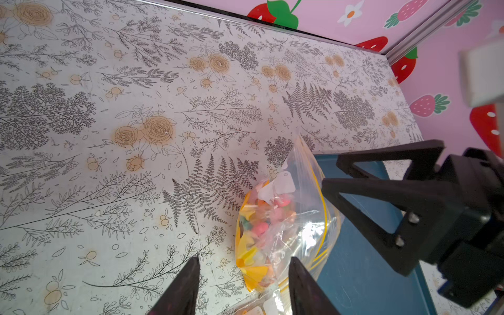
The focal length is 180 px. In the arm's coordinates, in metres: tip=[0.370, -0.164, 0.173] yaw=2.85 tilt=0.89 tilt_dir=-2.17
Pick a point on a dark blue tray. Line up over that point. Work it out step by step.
Dark blue tray: at (363, 287)
Where the gripper would land: (203, 246)
Gap right in the image ≈ 0.269 m
Gap up in the image ≈ -0.064 m
Image right, in the arm's axes = (cos(yaw), sin(yaw)) = (cos(2.85), sin(2.85)) = (-0.958, 0.287)
Image up, in the arm's axes = (-sin(yaw), cos(yaw)) = (-0.287, -0.958)
Move = gap right × image right + gap up × image up = 0.269 × (-0.958, 0.287) + (-0.064) × (-0.287, -0.958) = (-0.239, 0.139) m
Goal = tip + move = (0.370, -0.164) + (-0.239, 0.139) = (0.131, -0.025) m
Distance to move = √((-0.239)² + 0.139²) = 0.276 m
Already lined up (within 0.02 m)? 0.276 ≥ 0.02, so no
